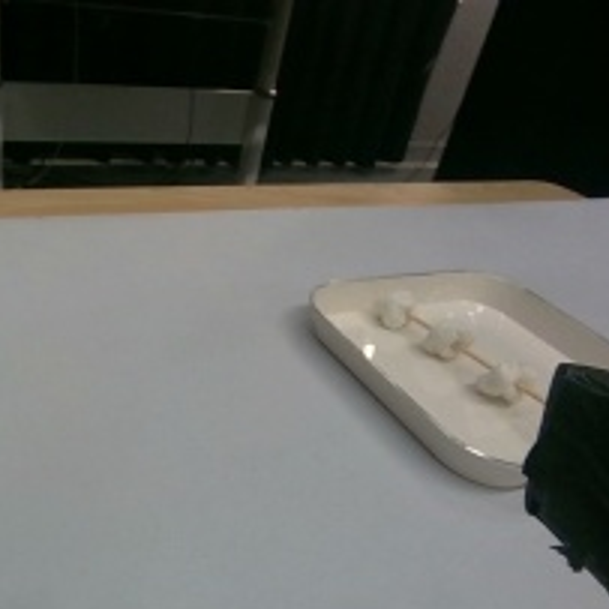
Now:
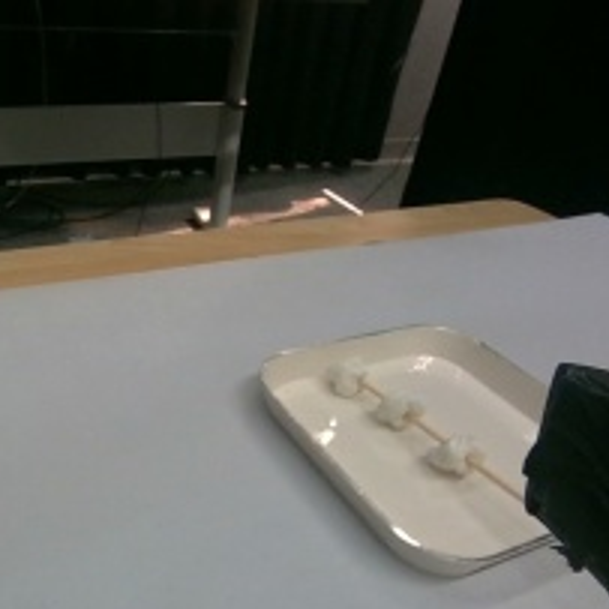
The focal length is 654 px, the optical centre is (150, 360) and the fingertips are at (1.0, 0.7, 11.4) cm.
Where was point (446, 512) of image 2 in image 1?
[496, 434]
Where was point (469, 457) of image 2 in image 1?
[519, 382]
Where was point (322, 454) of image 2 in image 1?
[376, 368]
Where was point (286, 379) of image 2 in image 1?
[333, 310]
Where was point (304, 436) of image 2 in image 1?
[357, 353]
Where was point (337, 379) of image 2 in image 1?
[384, 312]
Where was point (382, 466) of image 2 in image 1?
[432, 390]
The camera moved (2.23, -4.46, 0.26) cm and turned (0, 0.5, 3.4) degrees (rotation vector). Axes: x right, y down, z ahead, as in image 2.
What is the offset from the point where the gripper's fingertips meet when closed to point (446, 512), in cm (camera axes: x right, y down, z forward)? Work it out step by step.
Match in image 1: (496, 434)
Lens distortion: small
With the camera's turn undone = (496, 434) rotated by (0, -0.5, -3.4) degrees = (492, 413)
Parallax in y = 413 − 512 = -99 px
Pixels from centre = 413 − 360 = 53 px
Depth = (focal length × move down − pixels from centre × move ahead) ÷ parallax = (654 × (-4.46) − 53 × 0.26) ÷ (-99) = (-2916.84 − 13.78) ÷ (-99) = -2930.62 ÷ (-99) = 29.6 cm
Right of the camera = (x − centre x) × depth ÷ focal length = (446 − 150) × 29.6 ÷ 654 = 13.4 cm
Down from the camera = (y − centre y) × depth ÷ focal length = (512 − 360) × 29.6 ÷ 654 = 6.9 cm
Offset = (right, down, depth) − fingertips = (13.4, 6.9, 29.6) − (1.0, 0.7, 11.4) = (12.4, 6.2, 18.2) cm
Between the fingers? no
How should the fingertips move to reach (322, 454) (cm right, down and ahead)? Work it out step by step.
Match in image 1: (376, 368)
Lens distortion: small
With the camera's turn undone = (376, 368) rotated by (0, -0.5, -3.4) degrees = (370, 355)
Parallax in y = 355 − 454 = -99 px
Pixels from centre = 355 − 360 = -5 px
Depth = (focal length × move down − pixels from centre × move ahead) ÷ parallax = (654 × (-4.46) − (-5) × 0.26) ÷ (-99) = (-2916.84 − (-1.3)) ÷ (-99) = -2915.54 ÷ (-99) = 29.4 cm
Right of the camera = (x − centre x) × depth ÷ focal length = (322 − 150) × 29.4 ÷ 654 = 7.7 cm
Down from the camera = (y − centre y) × depth ÷ focal length = (454 − 360) × 29.4 ÷ 654 = 4.2 cm
Offset = (right, down, depth) − fingertips = (7.7, 4.2, 29.4) − (1.0, 0.7, 11.4) = (6.7, 3.5, 18.0) cm
Between the fingers? no
